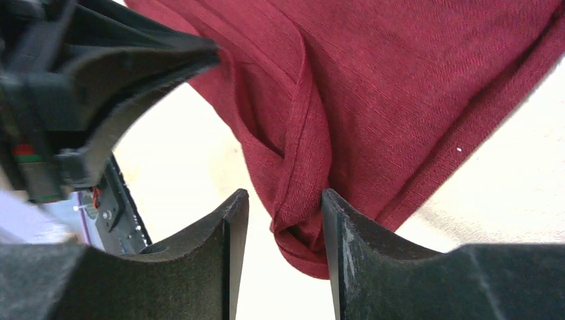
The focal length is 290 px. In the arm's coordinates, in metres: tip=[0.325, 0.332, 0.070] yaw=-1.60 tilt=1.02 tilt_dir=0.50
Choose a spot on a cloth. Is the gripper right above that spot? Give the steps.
Cloth: at (362, 89)
Spot straight below the gripper: (307, 189)
Offset right in the picture ~ 0.018 m
Offset up in the picture ~ 0.058 m
Picture right, in the arm's axes = (cos(yaw), sin(yaw)) = (cos(-1.60), sin(-1.60)) = (-0.029, -1.000)
Picture up, in the arm's axes = (-sin(yaw), cos(yaw)) = (1.000, -0.029)
Move = offset right * picture right + offset up * picture up = 0.018 * (-0.029, -1.000) + 0.058 * (1.000, -0.029) = (0.057, -0.020) m
Goal = tip + move = (0.325, 0.332) + (0.057, -0.020) = (0.382, 0.312) m
Length of the move = sqrt(0.057**2 + (-0.020)**2) = 0.060 m
Lined up (within 0.02 m)? 0.060 >= 0.02, so no
